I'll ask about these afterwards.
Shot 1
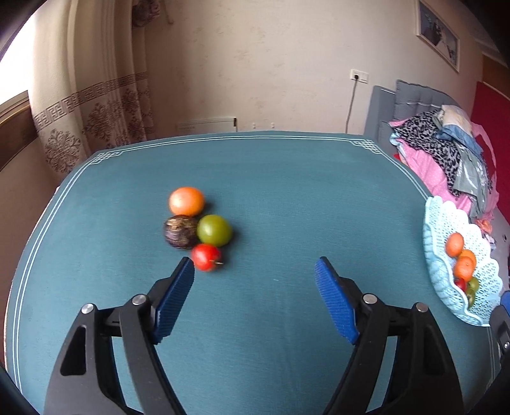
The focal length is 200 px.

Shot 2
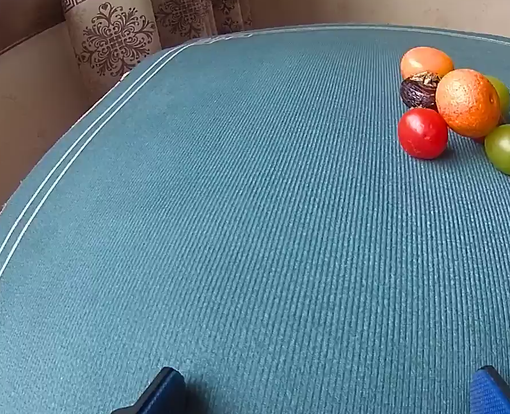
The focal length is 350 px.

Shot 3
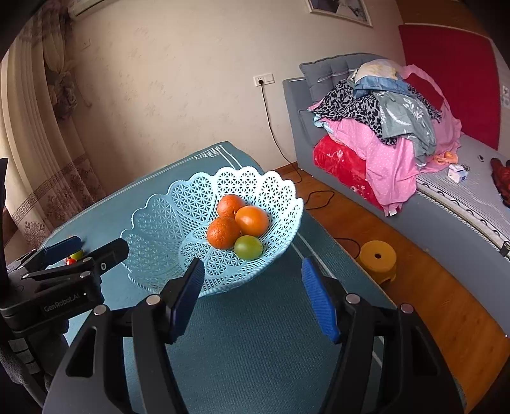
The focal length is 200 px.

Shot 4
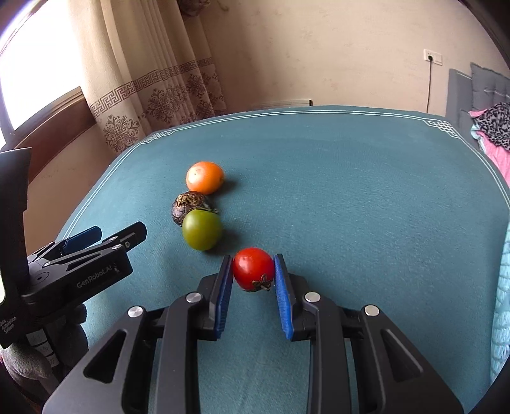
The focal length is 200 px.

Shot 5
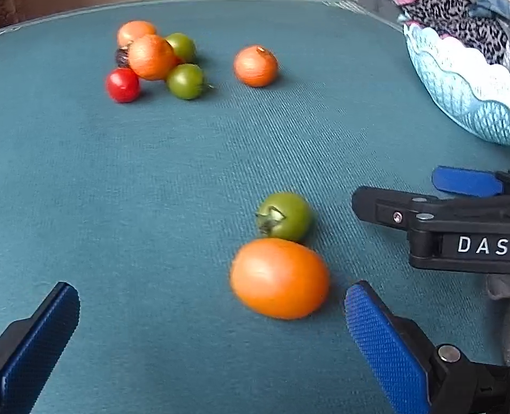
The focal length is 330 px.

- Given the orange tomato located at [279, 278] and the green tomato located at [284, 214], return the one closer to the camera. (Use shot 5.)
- The orange tomato
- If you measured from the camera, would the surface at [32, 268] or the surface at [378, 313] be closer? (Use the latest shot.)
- The surface at [378, 313]
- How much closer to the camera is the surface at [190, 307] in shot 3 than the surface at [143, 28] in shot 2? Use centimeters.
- 45.3 cm
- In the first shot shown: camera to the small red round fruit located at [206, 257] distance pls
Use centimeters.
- ~17.4 cm
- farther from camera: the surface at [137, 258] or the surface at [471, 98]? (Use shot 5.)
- The surface at [471, 98]
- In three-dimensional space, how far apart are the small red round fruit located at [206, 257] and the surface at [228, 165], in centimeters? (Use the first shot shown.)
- ~18.9 cm
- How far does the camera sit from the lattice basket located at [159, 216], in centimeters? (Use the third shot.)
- ~25.8 cm
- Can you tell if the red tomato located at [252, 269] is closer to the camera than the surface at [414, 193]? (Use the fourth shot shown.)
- Yes
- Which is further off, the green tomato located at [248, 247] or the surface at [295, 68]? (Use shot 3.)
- The surface at [295, 68]
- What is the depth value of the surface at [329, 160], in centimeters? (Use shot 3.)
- ~133.0 cm
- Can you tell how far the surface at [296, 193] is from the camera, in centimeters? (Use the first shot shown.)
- ~27.5 cm
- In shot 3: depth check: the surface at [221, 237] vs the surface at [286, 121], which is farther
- The surface at [286, 121]
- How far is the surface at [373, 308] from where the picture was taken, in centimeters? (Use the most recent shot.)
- ~9.6 cm
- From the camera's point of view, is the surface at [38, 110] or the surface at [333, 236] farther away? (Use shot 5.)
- The surface at [38, 110]
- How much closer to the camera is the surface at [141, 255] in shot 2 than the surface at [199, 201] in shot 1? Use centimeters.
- 6.1 cm
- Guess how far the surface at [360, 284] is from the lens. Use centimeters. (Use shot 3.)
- ~16.2 cm
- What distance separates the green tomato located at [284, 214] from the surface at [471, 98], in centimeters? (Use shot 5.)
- ~21.2 cm
